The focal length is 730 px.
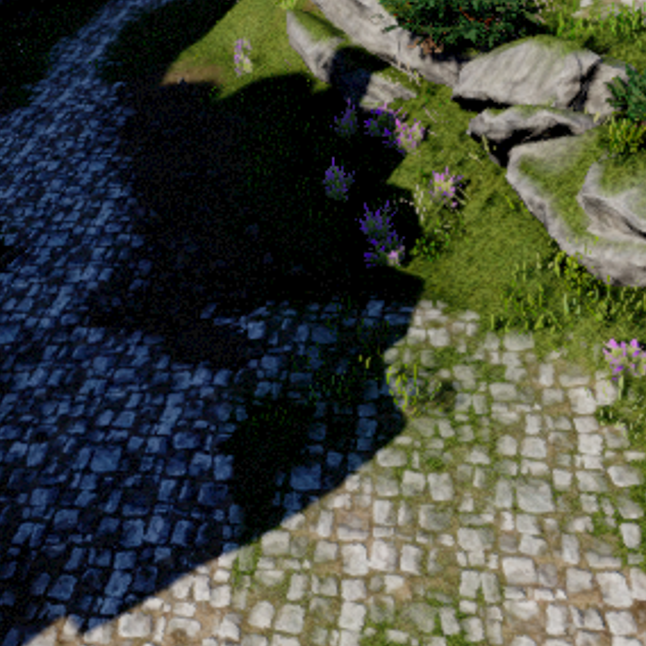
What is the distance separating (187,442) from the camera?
9.86 meters

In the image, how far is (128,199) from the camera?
598 inches

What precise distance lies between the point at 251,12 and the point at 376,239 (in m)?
10.1

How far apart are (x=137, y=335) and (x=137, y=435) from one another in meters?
2.42

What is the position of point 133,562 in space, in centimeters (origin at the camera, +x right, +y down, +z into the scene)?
(-234, 296, 840)

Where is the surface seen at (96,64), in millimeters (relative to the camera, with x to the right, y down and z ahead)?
(-6327, -6977, 20074)

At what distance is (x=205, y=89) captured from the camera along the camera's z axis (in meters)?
19.0

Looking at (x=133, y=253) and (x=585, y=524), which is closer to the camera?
(x=585, y=524)

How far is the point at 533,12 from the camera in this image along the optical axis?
15.9 m

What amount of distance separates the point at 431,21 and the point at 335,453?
9183 mm

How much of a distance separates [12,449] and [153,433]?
83.3 inches

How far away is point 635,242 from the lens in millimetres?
11292

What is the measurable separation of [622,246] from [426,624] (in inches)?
244

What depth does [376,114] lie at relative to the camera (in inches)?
643

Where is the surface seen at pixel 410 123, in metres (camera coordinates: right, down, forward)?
(1.56, -3.84, 15.63)

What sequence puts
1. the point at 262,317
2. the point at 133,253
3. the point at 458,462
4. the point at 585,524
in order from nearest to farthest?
the point at 585,524, the point at 458,462, the point at 262,317, the point at 133,253

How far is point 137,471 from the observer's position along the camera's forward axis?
9.46m

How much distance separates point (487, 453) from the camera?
9771 mm

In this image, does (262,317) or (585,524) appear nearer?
(585,524)

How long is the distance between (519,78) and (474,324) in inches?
174

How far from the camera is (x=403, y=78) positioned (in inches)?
644

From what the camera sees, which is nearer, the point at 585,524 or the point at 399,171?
the point at 585,524

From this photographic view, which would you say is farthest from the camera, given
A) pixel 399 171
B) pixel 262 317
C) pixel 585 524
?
pixel 399 171
